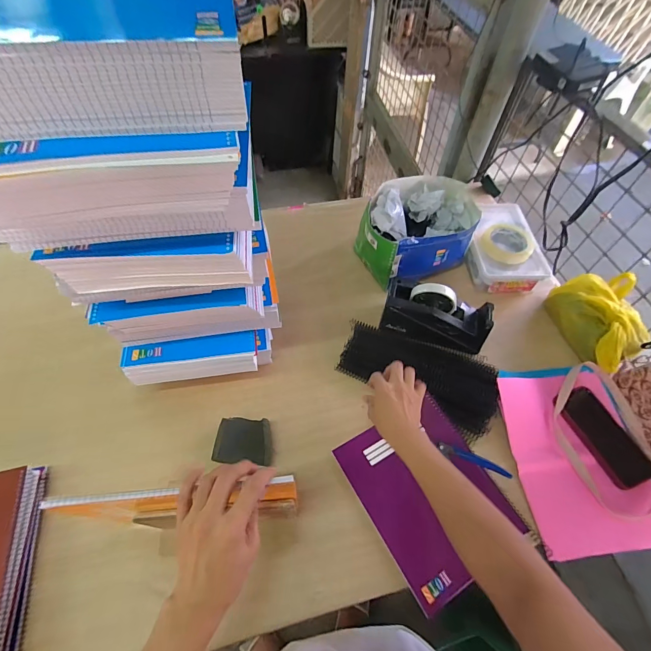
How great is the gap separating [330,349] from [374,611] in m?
1.06

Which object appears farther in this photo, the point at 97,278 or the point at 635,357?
the point at 635,357

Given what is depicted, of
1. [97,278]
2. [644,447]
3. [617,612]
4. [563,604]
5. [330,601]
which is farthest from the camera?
[617,612]

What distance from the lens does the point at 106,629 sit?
47.8cm

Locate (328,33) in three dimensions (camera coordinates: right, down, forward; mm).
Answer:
(18, -1570, 1905)

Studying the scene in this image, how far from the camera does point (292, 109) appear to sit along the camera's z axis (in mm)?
2341

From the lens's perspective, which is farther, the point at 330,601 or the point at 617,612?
the point at 617,612

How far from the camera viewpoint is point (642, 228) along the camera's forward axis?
668 mm

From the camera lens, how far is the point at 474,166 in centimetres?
102.9

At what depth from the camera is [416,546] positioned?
0.53 m

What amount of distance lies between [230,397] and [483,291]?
60.6 centimetres

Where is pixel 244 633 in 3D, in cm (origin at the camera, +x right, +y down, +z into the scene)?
(-11.1, 42.0, 47.9)

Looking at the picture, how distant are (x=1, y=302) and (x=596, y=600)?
1.59 meters

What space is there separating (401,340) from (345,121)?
6.151 ft

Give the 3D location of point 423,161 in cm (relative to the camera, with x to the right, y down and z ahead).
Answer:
(36.6, -61.3, 132.4)

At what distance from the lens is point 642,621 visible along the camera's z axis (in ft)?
2.62

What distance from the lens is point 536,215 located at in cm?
90.9

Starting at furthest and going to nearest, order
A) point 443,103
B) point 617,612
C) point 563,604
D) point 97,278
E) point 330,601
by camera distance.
point 443,103 → point 617,612 → point 330,601 → point 97,278 → point 563,604

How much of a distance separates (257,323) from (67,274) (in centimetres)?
26.4

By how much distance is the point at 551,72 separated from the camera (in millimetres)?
719

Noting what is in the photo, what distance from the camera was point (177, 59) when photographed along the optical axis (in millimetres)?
242

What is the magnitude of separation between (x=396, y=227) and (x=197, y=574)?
67.5 cm
